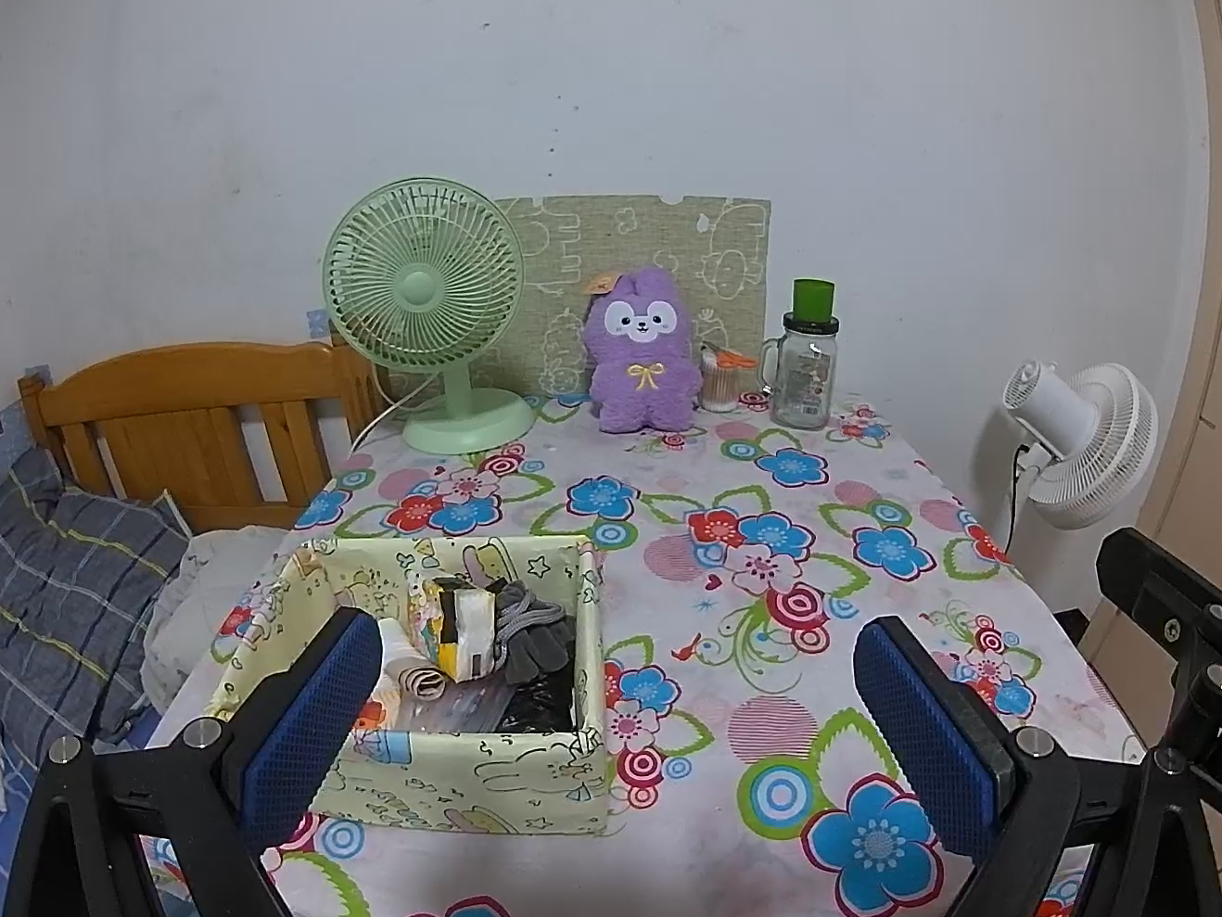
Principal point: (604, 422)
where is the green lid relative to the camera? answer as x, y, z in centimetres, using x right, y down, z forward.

24.1, -19.1, 65.1

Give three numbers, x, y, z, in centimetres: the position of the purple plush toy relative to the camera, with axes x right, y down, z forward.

4.0, -8.3, 69.5

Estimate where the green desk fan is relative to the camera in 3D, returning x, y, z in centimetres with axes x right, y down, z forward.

-19.5, -17.9, 53.3

